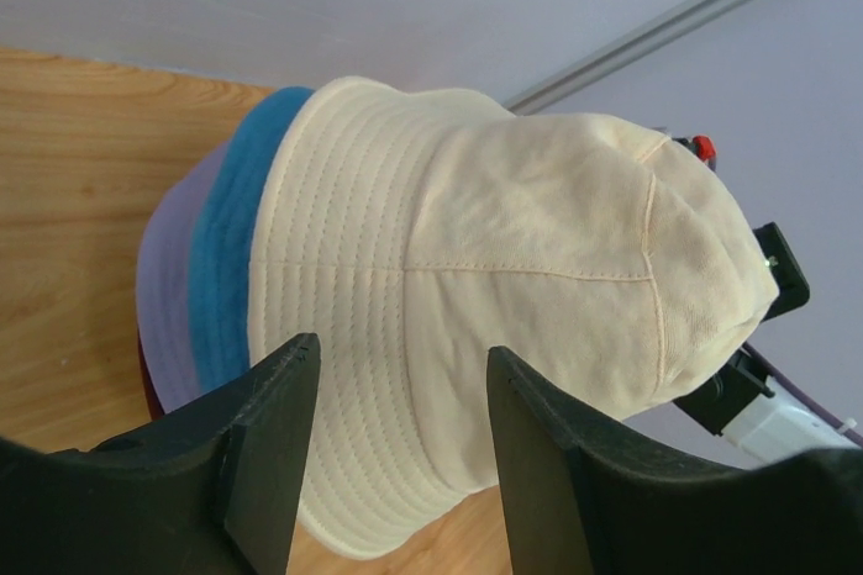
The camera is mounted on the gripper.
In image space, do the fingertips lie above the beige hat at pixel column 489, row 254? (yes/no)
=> No
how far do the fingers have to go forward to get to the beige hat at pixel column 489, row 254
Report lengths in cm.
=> Approx. 4.7 centimetres
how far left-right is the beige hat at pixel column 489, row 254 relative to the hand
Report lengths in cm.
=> Right by 3.0 centimetres
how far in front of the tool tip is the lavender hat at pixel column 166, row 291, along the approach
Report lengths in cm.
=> Approx. 6.1 centimetres
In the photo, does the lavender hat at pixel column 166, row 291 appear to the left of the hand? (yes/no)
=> Yes
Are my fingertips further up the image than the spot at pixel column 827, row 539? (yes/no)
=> Yes
